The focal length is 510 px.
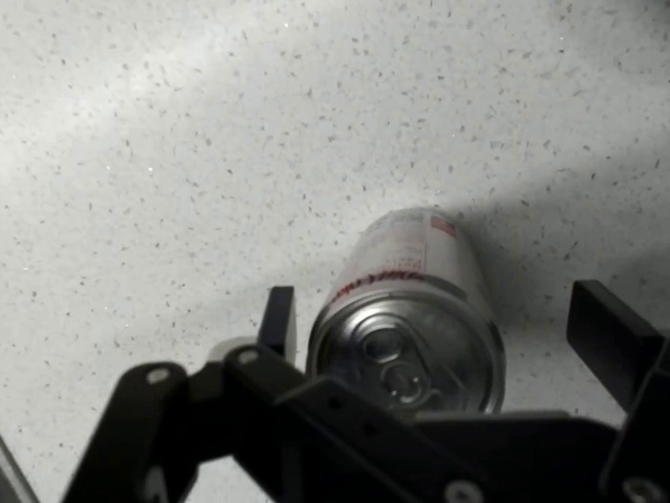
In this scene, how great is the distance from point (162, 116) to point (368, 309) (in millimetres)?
151

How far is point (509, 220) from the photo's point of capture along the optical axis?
216 mm

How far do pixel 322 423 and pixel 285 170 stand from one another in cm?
15.6

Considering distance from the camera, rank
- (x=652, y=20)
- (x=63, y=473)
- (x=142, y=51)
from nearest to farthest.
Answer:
(x=652, y=20) < (x=142, y=51) < (x=63, y=473)

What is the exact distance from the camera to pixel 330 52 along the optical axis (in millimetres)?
214

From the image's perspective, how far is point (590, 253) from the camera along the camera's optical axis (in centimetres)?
21.3

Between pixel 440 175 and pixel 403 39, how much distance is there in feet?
0.187

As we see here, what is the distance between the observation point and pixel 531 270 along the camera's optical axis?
0.219m

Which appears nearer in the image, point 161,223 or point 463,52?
point 463,52

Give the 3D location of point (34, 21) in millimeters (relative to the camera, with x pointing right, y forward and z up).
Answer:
(-137, 234, 105)

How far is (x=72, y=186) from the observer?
248mm

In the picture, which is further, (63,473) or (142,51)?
(63,473)

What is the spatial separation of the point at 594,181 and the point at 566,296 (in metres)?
0.049

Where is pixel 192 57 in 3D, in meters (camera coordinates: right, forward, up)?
(-0.062, 0.224, 0.085)

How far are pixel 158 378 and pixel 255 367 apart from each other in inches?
0.79

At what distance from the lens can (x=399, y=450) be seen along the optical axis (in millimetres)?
79

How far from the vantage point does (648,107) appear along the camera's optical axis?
19.8 centimetres

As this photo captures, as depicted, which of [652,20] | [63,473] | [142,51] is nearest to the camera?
[652,20]

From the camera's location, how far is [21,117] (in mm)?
245

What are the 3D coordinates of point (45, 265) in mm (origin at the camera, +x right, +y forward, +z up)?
(-147, 261, -7)

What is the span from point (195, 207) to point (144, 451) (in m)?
0.165

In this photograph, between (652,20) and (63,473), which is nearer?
(652,20)

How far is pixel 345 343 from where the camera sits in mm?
138
